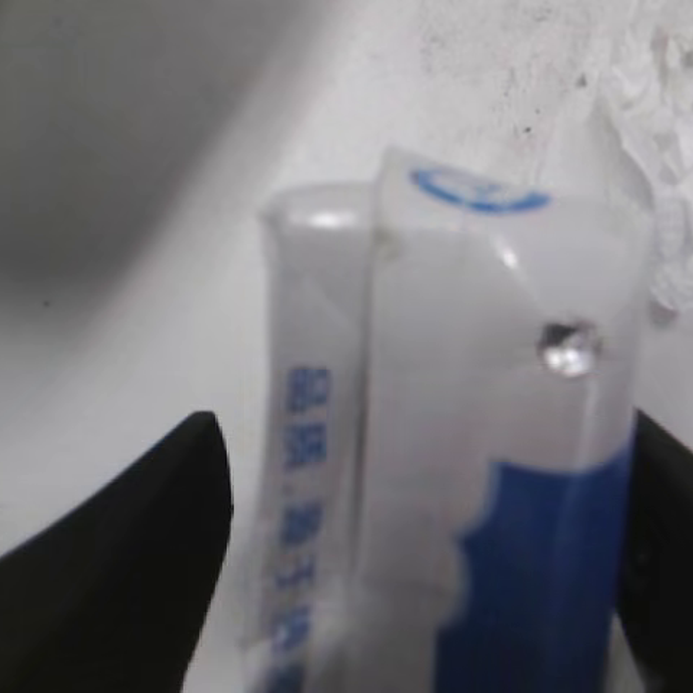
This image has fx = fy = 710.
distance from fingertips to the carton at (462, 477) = 61 millimeters
